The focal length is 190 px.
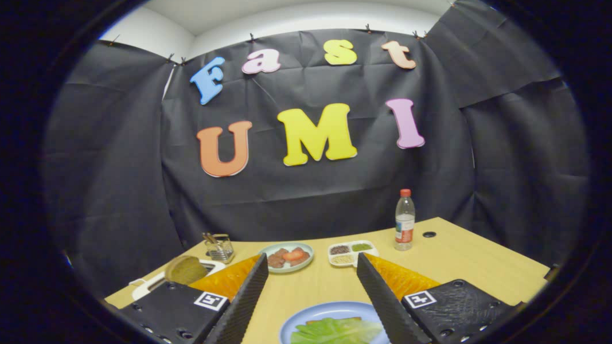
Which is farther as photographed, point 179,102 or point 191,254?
point 179,102

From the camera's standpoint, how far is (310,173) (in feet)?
2.864

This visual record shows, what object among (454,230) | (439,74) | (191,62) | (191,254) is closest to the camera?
(454,230)

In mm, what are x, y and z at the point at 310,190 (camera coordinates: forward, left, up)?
(866, -18, -100)

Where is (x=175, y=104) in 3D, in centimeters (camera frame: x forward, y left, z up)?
(84.7, 81.2, 47.5)

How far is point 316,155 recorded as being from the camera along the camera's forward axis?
87.7 cm

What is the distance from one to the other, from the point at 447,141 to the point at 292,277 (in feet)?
3.448

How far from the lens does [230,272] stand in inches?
3.98

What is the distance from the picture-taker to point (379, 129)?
857 mm

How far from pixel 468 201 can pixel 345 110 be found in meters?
0.947

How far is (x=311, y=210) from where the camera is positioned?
0.859 m

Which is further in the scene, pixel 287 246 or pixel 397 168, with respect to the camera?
pixel 397 168

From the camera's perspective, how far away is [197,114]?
886 millimetres

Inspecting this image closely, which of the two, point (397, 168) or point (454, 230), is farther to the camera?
point (397, 168)

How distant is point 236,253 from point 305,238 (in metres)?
0.350

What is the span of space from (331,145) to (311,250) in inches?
21.70

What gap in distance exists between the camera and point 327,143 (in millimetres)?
878

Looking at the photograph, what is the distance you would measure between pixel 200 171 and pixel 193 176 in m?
0.055

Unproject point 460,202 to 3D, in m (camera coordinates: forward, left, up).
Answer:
(0.768, -0.888, -0.201)

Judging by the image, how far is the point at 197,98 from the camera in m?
0.889

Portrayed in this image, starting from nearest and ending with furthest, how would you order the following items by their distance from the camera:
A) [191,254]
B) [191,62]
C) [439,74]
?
[191,254] → [439,74] → [191,62]

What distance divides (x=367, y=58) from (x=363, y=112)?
44.0 cm

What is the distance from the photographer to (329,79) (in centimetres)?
87.4
